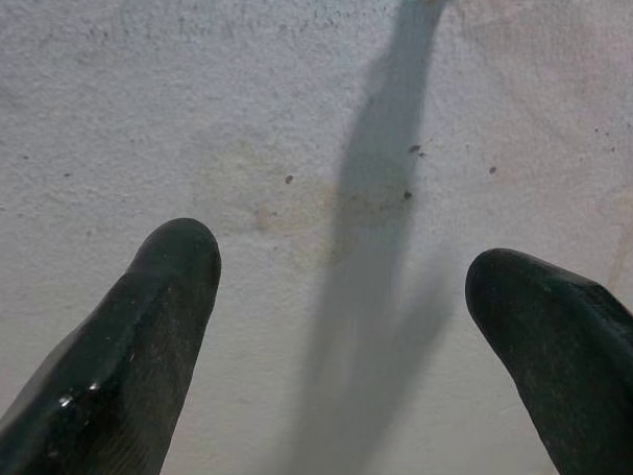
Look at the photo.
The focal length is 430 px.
What is the true 3D distance from the spot at pixel (506, 294) to the spot at pixel (254, 425)? Use a full sentence.
Between the spot at pixel (506, 294) and the spot at pixel (254, 425), the distance is 0.233 metres.
Estimate depth: the spot at pixel (598, 243). Use a full sentence.
The distance from the camera to the spot at pixel (598, 243) is 0.261 metres.
checking depth order, the spot at pixel (254, 425) or the spot at pixel (463, 426) nearer the camera? Use a full sentence.
Of the spot at pixel (254, 425) and the spot at pixel (463, 426), the camera is closer to the spot at pixel (254, 425).
Looking at this photo, is the spot at pixel (66, 297) farther from the camera than the spot at pixel (355, 414)? Write 1 for yes and 0 for no.
0
Given the spot at pixel (506, 294) and the spot at pixel (286, 155), return the one farther from the camera. Use a full sentence.
For the spot at pixel (506, 294) versus the spot at pixel (286, 155), the deeper object is the spot at pixel (286, 155).
How far is the spot at pixel (66, 297) located from the spot at pixel (355, 414)? Use a full sentence.
The real-world distance between the spot at pixel (66, 297) and the spot at pixel (355, 414) is approximately 0.198 metres.
